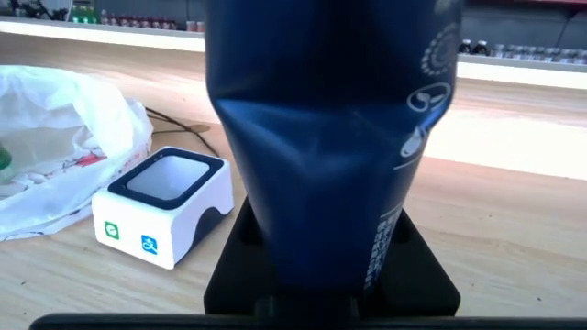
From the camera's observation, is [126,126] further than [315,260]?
Yes

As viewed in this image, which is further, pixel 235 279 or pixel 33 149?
pixel 33 149

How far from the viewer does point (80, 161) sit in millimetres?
481

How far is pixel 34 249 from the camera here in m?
0.311

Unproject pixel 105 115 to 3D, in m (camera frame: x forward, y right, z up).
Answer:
(0.490, -0.305, 0.080)

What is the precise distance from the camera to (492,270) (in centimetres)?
31.7

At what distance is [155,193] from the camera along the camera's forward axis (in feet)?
0.984

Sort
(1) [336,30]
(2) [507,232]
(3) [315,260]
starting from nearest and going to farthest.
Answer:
1. (1) [336,30]
2. (3) [315,260]
3. (2) [507,232]

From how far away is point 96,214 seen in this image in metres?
0.305

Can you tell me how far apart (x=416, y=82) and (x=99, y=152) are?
22.38 inches

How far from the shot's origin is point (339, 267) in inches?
2.49

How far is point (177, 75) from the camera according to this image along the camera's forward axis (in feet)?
2.121

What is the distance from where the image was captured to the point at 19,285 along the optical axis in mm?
274

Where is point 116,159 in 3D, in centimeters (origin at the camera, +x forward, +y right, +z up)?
(40.5, -23.7, 0.8)

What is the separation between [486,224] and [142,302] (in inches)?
15.74

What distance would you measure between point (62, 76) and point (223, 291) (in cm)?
57.0

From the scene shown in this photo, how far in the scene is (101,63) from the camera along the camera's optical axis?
27.06 inches

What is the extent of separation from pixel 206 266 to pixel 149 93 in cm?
52.4

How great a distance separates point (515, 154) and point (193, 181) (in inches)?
20.63

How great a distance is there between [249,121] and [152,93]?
0.722 meters

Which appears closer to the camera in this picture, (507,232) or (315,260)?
(315,260)

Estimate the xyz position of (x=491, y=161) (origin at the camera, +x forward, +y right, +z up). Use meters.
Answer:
(0.530, 0.349, 0.006)

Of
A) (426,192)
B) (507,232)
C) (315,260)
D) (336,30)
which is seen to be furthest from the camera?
(426,192)
